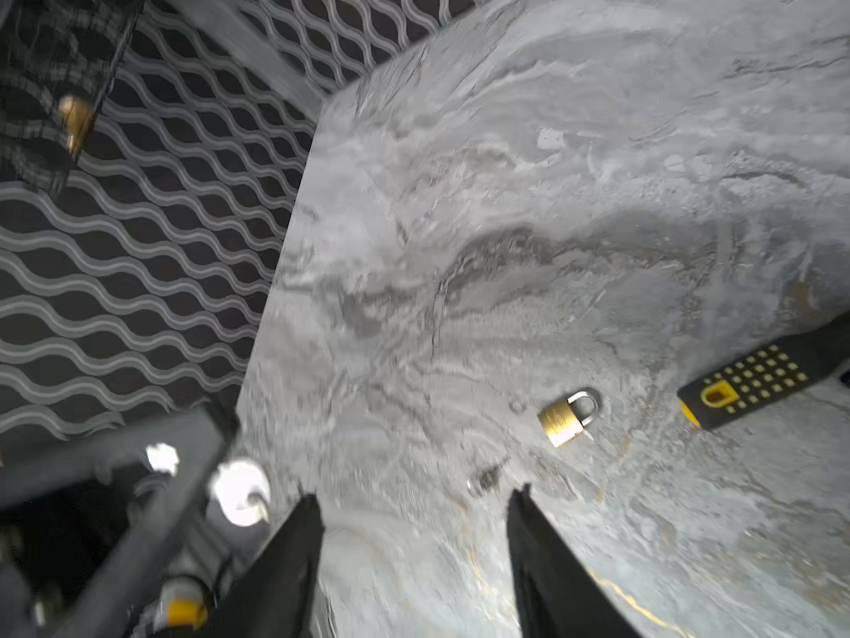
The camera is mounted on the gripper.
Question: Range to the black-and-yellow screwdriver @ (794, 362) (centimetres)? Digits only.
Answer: 17.9

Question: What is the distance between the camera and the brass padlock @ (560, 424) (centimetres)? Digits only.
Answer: 25.4

